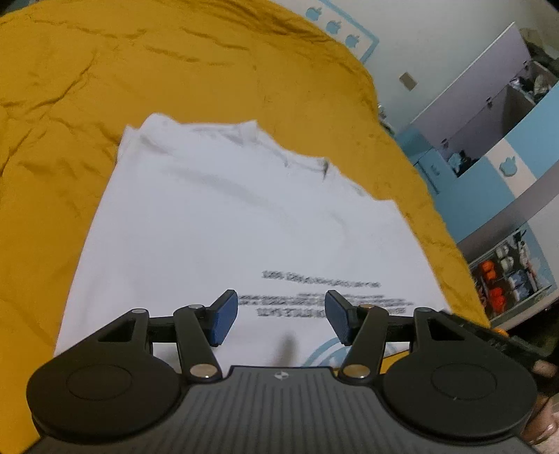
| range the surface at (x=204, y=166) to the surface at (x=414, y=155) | 85.1 in |
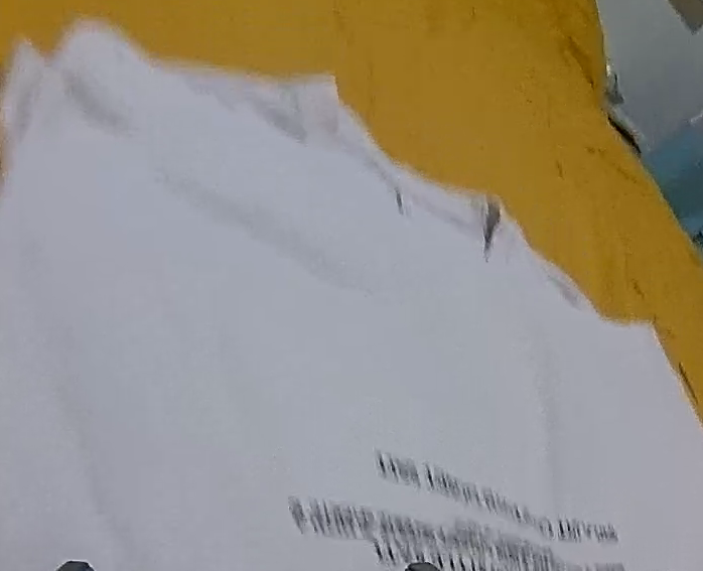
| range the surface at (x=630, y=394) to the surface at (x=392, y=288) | 9.6 in |
